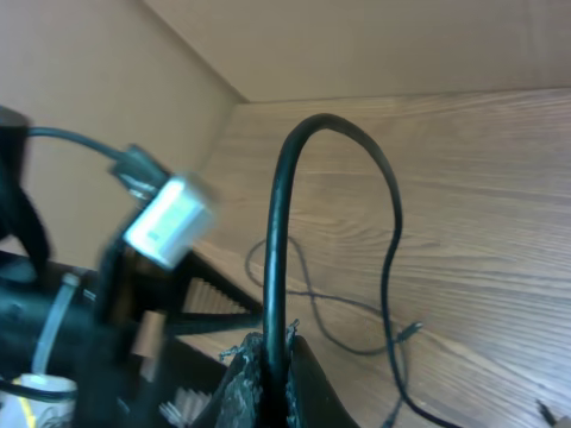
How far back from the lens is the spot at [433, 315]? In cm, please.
Approximately 50.7 centimeters
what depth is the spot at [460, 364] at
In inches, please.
Approximately 18.3 inches
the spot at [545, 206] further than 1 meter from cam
No
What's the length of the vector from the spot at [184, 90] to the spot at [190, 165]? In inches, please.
Approximately 7.3 inches
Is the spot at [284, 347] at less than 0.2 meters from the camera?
Yes
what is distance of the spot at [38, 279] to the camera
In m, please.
Approximately 0.194 meters
